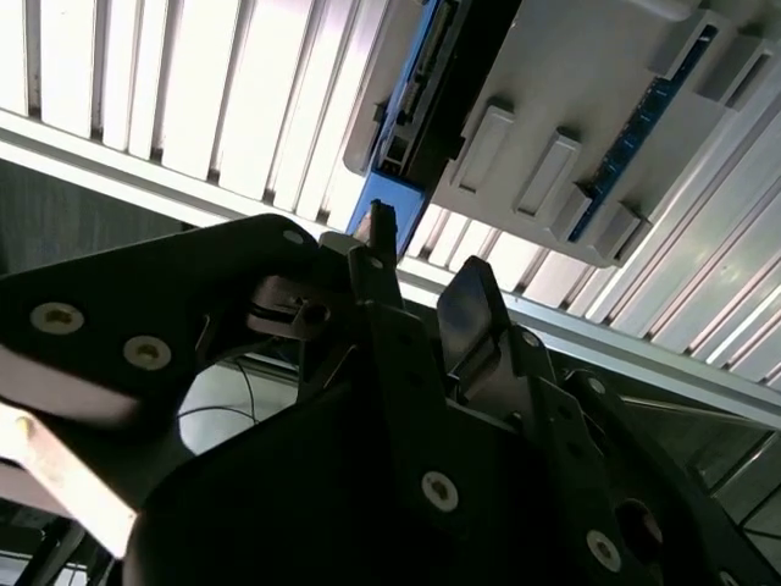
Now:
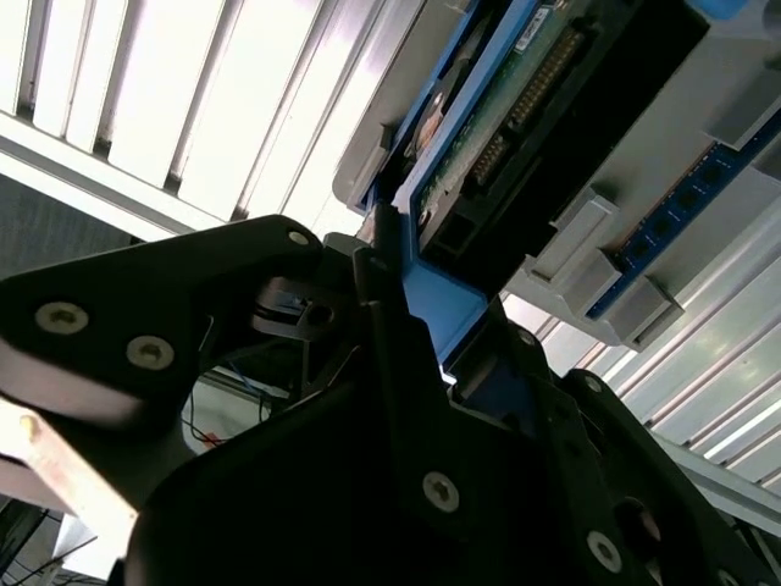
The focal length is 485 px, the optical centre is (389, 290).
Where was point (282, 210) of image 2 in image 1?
[301, 187]
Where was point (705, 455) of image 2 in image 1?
[707, 361]
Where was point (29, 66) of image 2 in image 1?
[96, 98]
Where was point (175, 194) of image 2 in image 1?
[216, 184]
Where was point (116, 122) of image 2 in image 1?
[164, 133]
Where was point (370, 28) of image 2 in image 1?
[353, 26]
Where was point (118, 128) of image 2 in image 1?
[167, 138]
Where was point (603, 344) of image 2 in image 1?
[592, 267]
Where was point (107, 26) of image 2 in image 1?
[150, 57]
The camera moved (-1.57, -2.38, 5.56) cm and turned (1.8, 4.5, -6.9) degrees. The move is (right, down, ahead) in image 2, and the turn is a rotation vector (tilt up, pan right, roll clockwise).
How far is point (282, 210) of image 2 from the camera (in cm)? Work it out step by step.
Match in image 1: (301, 187)
Lens distortion: small
With the camera's turn undone = (301, 187) rotated by (-1.8, -4.5, 6.9) degrees = (274, 189)
Shift in y = 189 - 210 = -21 px
Pixels from centre = 189 - 290 = -101 px
Depth = (focal length * move down - pixels from centre * move ahead) / shift = (485 * (-2.38) - (-101) * 5.56) / (-21) = (-1154.3 - (-561.56)) / (-21) = -592.74 / (-21) = 28.2 cm
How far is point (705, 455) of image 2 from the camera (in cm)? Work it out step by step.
Match in image 1: (707, 361)
Lens distortion: small
With the camera's turn undone = (707, 361) rotated by (-1.8, -4.5, 6.9) degrees = (646, 407)
Shift in x = 646 - 705 = -59 px
Pixels from centre = 646 - 389 = 257 px
Depth = (focal length * move right - pixels from centre * move ahead) / shift = (485 * (-1.57) - 257 * 5.56) / (-59) = (-761.45 - 1428.92) / (-59) = -2190.37 / (-59) = 37.1 cm
